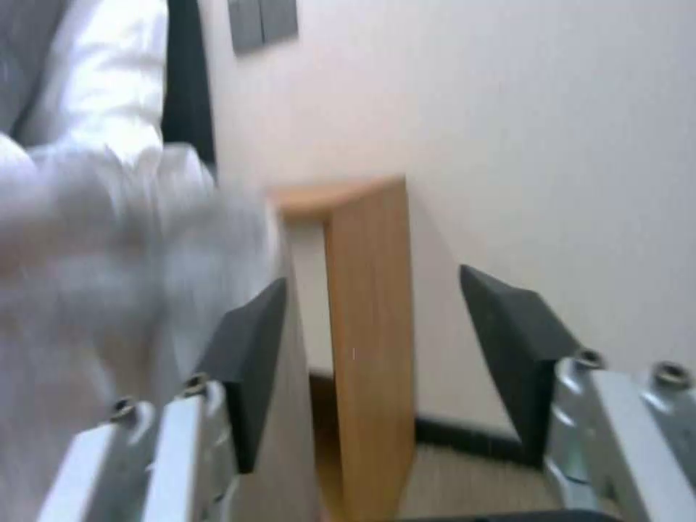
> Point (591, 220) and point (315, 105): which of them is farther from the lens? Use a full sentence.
Of the pair point (591, 220) and point (315, 105), the one farther out is point (315, 105).
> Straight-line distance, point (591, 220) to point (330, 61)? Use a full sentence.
Measured point to point, point (591, 220) and point (330, 61) are 53.4 centimetres apart.
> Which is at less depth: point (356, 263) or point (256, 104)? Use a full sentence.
Comparing how far point (356, 263) and point (256, 104) are from the camera, the nearer is point (356, 263).
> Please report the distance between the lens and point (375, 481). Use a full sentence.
Seen from the camera, point (375, 481) lies at a depth of 55.8 centimetres.
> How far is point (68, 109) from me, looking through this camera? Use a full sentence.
Judging by eye, point (68, 109) is 67.9 centimetres from the camera.
